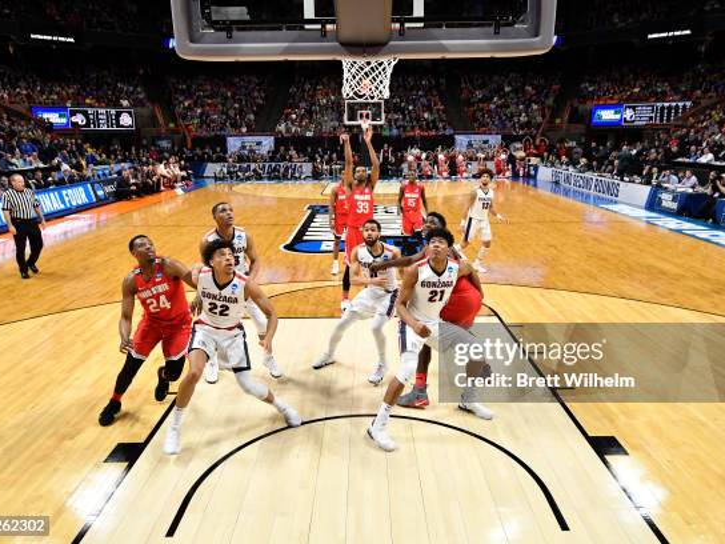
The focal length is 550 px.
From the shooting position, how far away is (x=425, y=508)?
3.98 metres

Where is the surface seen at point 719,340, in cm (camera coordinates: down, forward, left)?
(89, 709, -462)

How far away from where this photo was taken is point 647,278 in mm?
10060

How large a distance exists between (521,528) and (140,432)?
11.2 feet

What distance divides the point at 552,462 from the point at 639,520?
0.80 meters

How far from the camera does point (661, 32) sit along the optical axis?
27.2 meters

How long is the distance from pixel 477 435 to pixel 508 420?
17.5 inches

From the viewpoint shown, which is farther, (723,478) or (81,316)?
(81,316)

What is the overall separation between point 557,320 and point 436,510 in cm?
452

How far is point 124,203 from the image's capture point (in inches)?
800

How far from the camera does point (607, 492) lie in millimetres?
4147

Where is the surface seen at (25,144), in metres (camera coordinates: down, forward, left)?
(-5.10, 22.05, 13.49)

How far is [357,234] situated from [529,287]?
10.6ft

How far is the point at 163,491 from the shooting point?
4.19m

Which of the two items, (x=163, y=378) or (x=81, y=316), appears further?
(x=81, y=316)

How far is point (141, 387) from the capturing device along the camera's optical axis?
5.98m

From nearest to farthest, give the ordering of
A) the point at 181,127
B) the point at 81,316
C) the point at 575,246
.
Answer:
the point at 81,316
the point at 575,246
the point at 181,127

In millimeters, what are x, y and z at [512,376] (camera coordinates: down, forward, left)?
(1168, 6113, -1674)

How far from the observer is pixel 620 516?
3885 mm

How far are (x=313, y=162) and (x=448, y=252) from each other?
1036 inches

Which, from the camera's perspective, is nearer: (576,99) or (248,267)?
(248,267)

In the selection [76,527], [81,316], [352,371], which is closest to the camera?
[76,527]

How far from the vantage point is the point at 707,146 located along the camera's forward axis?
20328mm
